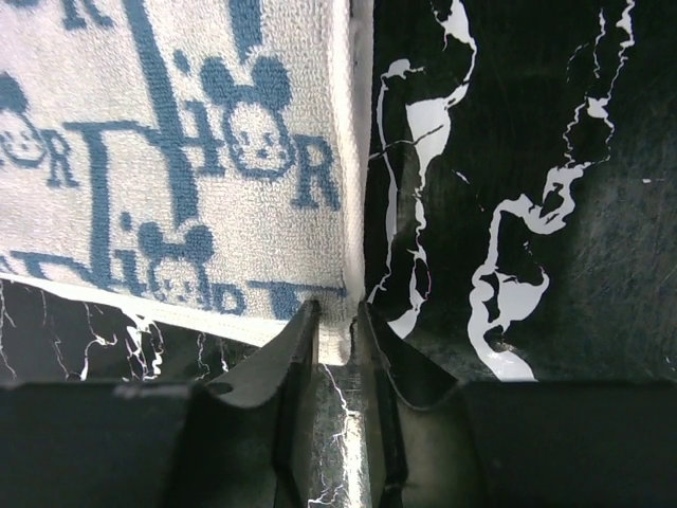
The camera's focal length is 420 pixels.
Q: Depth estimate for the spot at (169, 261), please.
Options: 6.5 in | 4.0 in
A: 6.5 in
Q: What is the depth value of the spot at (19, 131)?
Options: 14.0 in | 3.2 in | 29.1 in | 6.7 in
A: 6.7 in
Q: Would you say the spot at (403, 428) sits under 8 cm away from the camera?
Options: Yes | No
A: Yes
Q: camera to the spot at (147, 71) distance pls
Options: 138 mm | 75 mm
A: 138 mm
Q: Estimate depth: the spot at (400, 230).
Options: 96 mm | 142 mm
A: 142 mm
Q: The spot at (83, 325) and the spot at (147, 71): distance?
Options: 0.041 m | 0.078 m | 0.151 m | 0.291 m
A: 0.151 m
